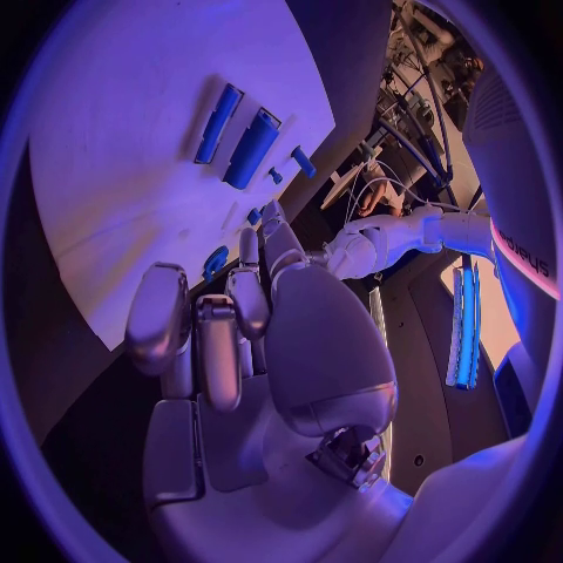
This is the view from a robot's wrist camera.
Prompt: Which sits further from the lens, point x=399, y=312 or point x=338, y=113? Answer in a sentence.
Response: Point x=399, y=312 is the more distant one.

Prompt: Distance to point x=285, y=181 exceeds distance to point x=292, y=108 by how much? I need it in meters. Tell me briefly.
Response: Something like 0.160 m.

Prompt: Guess how far point x=395, y=170 is from the lens. I need it in meters. Answer in a sentence.
Response: The camera is 1.043 m from point x=395, y=170.

Prompt: what is distance of point x=209, y=257 to the camera
I need it in meters. Tell me briefly.
Response: About 0.297 m.

Prompt: How far apart are point x=285, y=181 and point x=399, y=292 in real space, point to point? I need it in meters. Tell me briefly.
Response: 2.983 m

Prompt: Is the gap between the camera and point x=399, y=292 smaller than 1 m? (Y/N)
Response: N

Prompt: I want to know how far point x=292, y=108 is from point x=399, y=312. I need it in meters. Answer in a sentence.
Response: It's about 2.806 m.

